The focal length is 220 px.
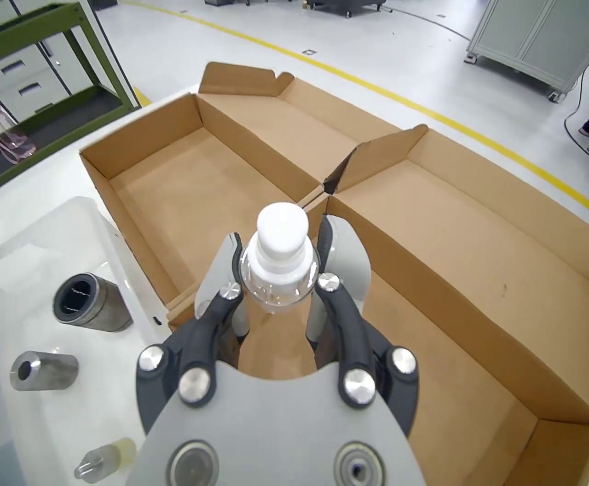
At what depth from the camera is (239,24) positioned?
8.502 feet

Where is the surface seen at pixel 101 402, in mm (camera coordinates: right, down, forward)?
(-197, 183, 220)

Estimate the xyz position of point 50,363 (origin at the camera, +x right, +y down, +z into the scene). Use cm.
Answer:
(-24.0, 13.4, 20.6)

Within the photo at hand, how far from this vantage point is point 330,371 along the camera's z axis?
6.1 centimetres

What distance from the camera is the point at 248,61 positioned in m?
1.982

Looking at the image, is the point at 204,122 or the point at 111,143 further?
the point at 204,122

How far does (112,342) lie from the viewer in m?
0.250

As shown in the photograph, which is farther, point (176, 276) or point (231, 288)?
point (176, 276)

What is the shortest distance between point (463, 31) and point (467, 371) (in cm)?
366.6

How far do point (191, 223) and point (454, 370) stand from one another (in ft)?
1.203

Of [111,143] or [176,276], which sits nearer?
[176,276]

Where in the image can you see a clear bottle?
(279, 276)

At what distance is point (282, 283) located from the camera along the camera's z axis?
0.307 feet

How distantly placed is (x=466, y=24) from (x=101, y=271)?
415.9 cm

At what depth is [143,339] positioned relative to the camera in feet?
0.525

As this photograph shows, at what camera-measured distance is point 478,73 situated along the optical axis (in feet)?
5.653

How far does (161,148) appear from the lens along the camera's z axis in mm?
410

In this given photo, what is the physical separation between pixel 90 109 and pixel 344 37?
8.121ft
